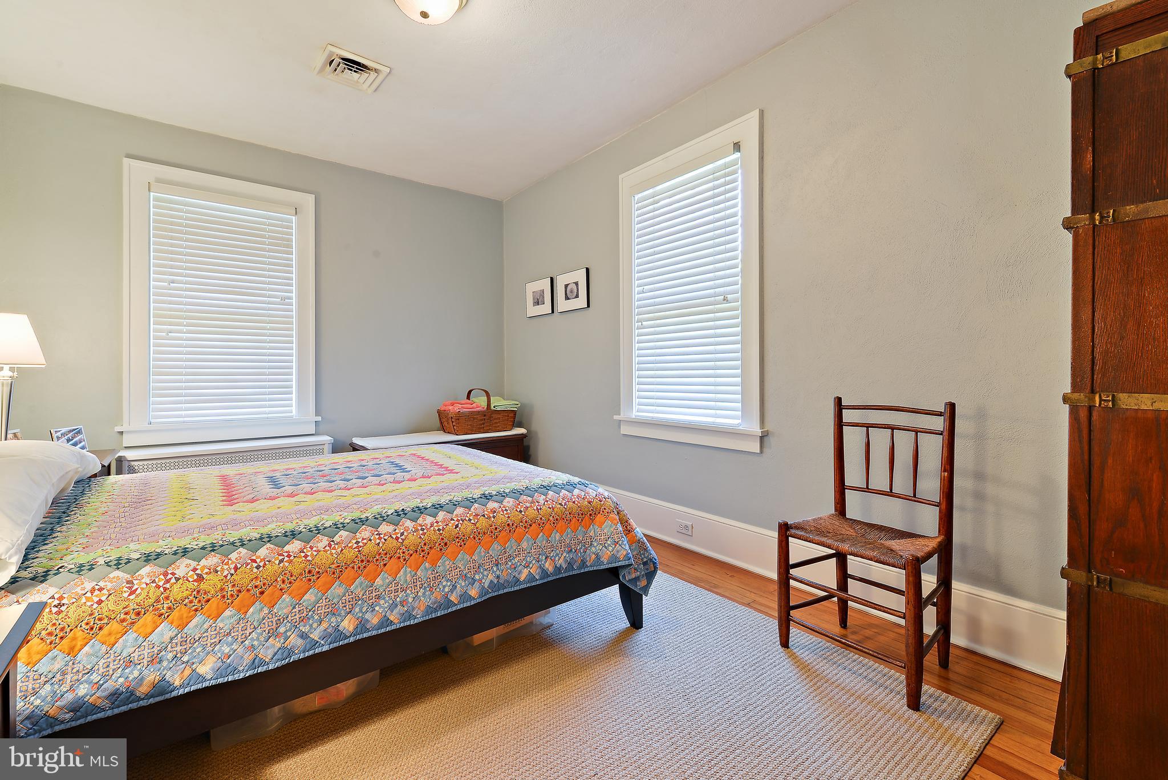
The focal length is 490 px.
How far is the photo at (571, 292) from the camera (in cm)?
342.6
